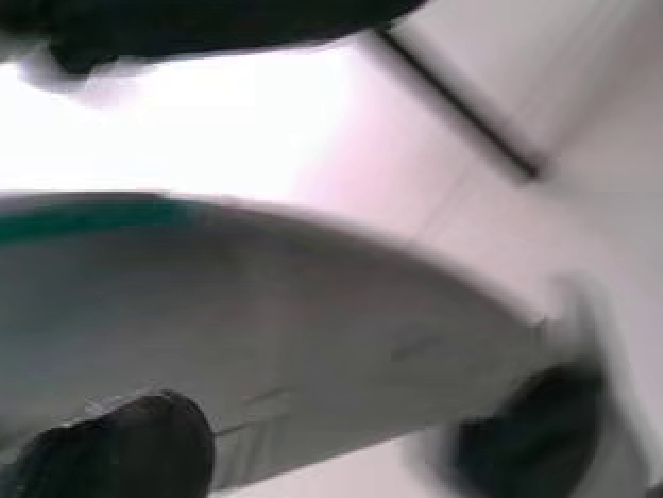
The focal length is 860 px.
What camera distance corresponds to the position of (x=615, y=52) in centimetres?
90.0

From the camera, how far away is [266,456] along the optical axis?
0.27 meters

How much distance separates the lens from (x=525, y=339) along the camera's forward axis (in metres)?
0.35

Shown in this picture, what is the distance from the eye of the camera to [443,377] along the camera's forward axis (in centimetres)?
31.5

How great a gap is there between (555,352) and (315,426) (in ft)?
0.47

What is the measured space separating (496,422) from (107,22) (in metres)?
0.27

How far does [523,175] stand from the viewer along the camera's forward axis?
893mm

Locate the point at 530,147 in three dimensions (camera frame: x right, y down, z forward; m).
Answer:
(0.213, -0.107, 0.913)

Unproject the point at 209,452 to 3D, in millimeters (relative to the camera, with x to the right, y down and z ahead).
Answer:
(-15, 26, 108)

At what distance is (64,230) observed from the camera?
0.743 ft

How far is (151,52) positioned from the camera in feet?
0.53

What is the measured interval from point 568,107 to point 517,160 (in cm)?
8.5

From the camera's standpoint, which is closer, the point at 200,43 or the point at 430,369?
the point at 200,43

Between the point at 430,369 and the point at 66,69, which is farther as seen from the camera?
the point at 430,369

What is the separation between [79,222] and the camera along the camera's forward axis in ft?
0.75

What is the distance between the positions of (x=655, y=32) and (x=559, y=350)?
61.7cm

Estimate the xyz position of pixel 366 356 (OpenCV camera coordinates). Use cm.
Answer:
(1.2, 3.6, 28.1)

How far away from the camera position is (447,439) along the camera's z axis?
1.241 feet

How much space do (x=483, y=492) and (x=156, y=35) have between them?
0.29 metres

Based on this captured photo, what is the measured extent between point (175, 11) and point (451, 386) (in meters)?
0.21
